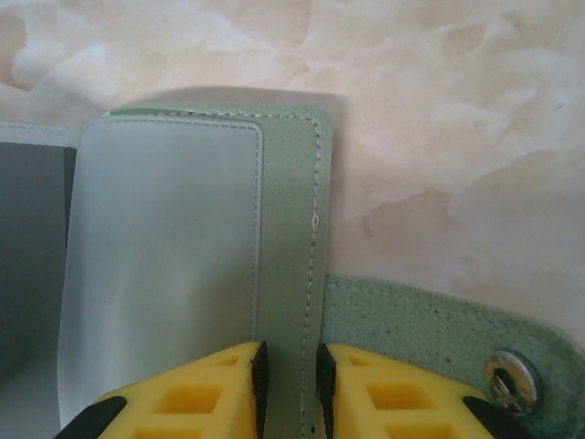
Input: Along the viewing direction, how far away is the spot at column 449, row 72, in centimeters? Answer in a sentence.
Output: From the viewpoint of this photo, the spot at column 449, row 72 is 8.6 centimeters away.
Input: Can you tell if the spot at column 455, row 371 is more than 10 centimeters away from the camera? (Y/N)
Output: N.
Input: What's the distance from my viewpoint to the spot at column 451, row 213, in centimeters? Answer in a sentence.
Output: The spot at column 451, row 213 appears at a camera distance of 8.6 centimeters.
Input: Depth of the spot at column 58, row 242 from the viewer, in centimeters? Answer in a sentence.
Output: Along the camera's viewing axis, the spot at column 58, row 242 is 10.4 centimeters out.
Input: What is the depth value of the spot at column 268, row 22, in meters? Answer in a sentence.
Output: From the lens, the spot at column 268, row 22 is about 0.097 meters away.
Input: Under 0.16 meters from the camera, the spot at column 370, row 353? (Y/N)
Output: Y.
